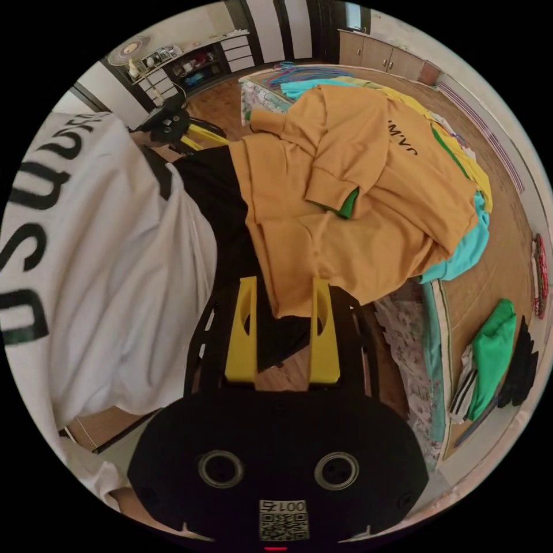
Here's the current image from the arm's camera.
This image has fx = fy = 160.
Operator: distance camera the point at column 207, row 162
Answer in a sentence.
Robot: In camera coordinates, the point at column 207, row 162 has a depth of 0.207 metres.
Operator: distance camera the point at column 177, row 249
Answer in a sentence.
Robot: In camera coordinates, the point at column 177, row 249 has a depth of 0.142 metres.
Operator: distance camera the point at column 185, row 162
Answer in a sentence.
Robot: In camera coordinates, the point at column 185, row 162 has a depth of 0.210 metres.
Operator: distance camera the point at column 388, row 298
Answer in a sentence.
Robot: In camera coordinates, the point at column 388, row 298 has a depth of 0.433 metres.
Operator: distance camera the point at column 230, row 146
Answer in a sentence.
Robot: In camera coordinates, the point at column 230, row 146 has a depth of 0.202 metres.
Operator: distance camera the point at column 364, row 162
Answer in a sentence.
Robot: In camera coordinates, the point at column 364, row 162 has a depth of 0.216 metres.
Operator: Checking: how far is the point at column 324, row 343 from my camera right now? Answer in a sentence.
Robot: The z-distance from the camera to the point at column 324, row 343 is 0.071 metres.
Operator: How far is it from the point at column 388, row 298 over to the point at column 324, row 343? Answer in a sentence.
Robot: Measured point to point, the point at column 388, row 298 and the point at column 324, row 343 are 0.485 metres apart.
